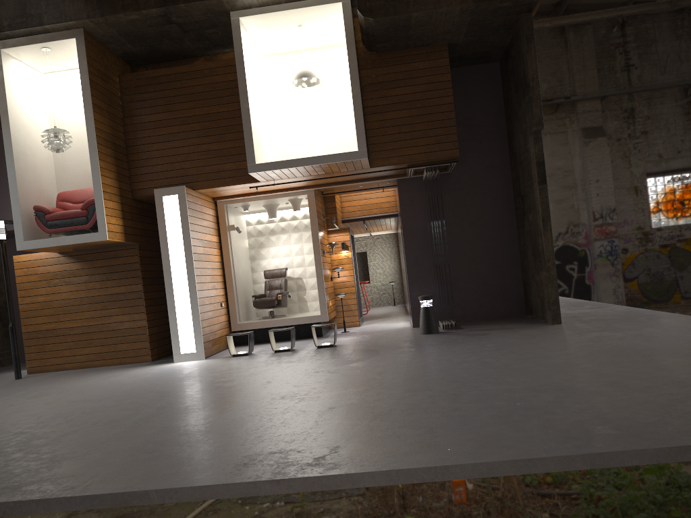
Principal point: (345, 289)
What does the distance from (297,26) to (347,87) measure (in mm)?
1512

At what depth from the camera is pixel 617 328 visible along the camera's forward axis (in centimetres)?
865

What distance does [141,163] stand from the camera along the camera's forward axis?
36.3 ft

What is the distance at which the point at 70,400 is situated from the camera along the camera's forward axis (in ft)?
24.7

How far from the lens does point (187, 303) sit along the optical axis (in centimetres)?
1055

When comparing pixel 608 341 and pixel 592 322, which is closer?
pixel 608 341

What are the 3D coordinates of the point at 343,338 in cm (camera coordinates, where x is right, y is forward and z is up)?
(-3, 1144, -96)

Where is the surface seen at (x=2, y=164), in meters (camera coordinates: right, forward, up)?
(-7.25, 12.63, 2.63)

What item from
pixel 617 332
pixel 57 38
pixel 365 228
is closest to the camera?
pixel 617 332

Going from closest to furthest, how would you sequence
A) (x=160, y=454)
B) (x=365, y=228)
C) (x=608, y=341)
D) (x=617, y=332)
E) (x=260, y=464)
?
(x=260, y=464) → (x=160, y=454) → (x=608, y=341) → (x=617, y=332) → (x=365, y=228)

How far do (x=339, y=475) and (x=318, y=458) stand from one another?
380 millimetres

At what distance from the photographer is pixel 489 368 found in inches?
257

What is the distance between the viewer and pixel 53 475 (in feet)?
13.8

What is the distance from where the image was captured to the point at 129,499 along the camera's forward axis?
3675mm

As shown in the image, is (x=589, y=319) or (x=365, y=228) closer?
(x=589, y=319)

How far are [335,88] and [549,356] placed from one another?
7014mm

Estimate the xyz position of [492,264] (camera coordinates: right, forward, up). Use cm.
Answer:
(294, 1196, 48)

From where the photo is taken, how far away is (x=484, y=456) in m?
3.58

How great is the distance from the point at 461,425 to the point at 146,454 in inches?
93.3

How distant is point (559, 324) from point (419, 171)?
3.99 metres

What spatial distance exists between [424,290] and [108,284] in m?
6.10

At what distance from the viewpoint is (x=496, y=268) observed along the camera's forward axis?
11.9m

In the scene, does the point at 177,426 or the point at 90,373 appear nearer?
the point at 177,426
